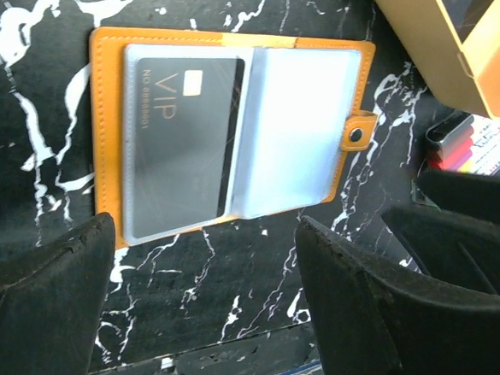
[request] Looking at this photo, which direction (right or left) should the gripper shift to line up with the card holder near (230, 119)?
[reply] Right.
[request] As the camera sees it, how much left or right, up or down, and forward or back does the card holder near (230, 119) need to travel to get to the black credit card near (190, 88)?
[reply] Left 1.8 centimetres / up 1.1 centimetres / back 1.7 centimetres.
